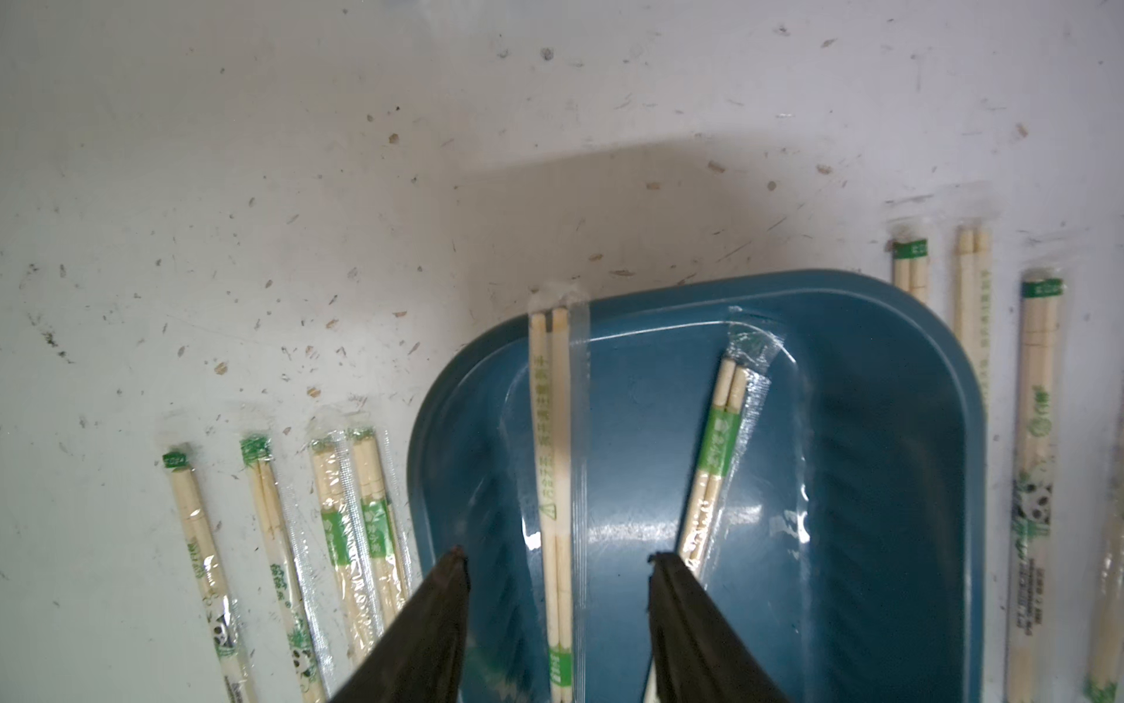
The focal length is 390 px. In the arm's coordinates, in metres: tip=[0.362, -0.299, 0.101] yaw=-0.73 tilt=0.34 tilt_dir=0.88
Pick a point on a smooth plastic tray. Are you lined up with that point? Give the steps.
Smooth plastic tray: pixel (856, 621)
Where the gripper would land: (563, 442)
Gap right in the image ≈ 0.122 m
Gap up in the image ≈ -0.064 m
Image right, in the arm's axes = (cos(yaw), sin(yaw)) = (cos(-0.73), sin(-0.73)) = (0.745, -0.667)
Image up, in the arm's axes = (-sin(yaw), cos(yaw)) = (0.667, 0.745)
Move = gap right × image right + gap up × image up = 0.122 × (0.745, -0.667) + (-0.064) × (0.667, 0.745) = (0.048, -0.129) m
New position = tip + move = (0.362, -0.299) + (0.048, -0.129) = (0.410, -0.428) m
Distance to move = √(0.048² + (-0.129)²) = 0.138 m
Lined up (within 0.02 m)? 0.138 ≥ 0.02, so no
